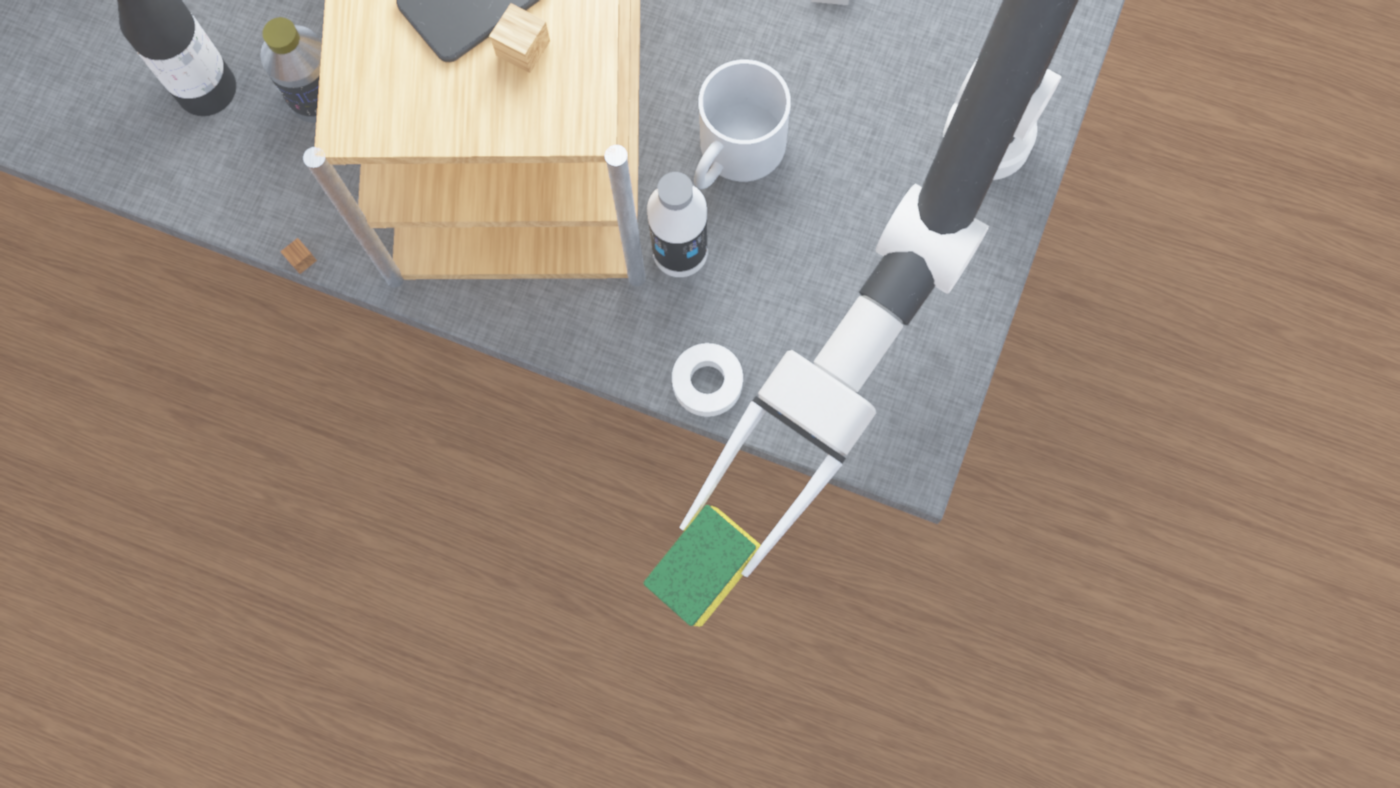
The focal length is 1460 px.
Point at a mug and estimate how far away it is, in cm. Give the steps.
Position in the image: (742, 115)
Opposite edges: (739, 180), (747, 60)
Apparent size = √((747 − 739)² + (180 − 60)²) = 120 px
Real size ≈ 11.1 cm
Distance = focal length × real size ÷ apparent size = 1460 × 11.1 ÷ 120 = 135.1 cm
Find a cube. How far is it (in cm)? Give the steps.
Position in the image: (520, 38)
Opposite edges: (496, 25), (543, 50)
Apparent size = √((543 − 496)² + (50 − 25)²) = 53 px
Real size ≈ 3.9 cm
Distance = focal length × real size ÷ apparent size = 1460 × 3.9 ÷ 53 = 107.4 cm
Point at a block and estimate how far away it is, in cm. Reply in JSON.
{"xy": [298, 256], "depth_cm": 136.1}
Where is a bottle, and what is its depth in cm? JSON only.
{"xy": [293, 65], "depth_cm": 132.1}
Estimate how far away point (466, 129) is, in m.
1.11
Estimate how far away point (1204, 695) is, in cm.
201.2
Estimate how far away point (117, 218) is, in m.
2.21
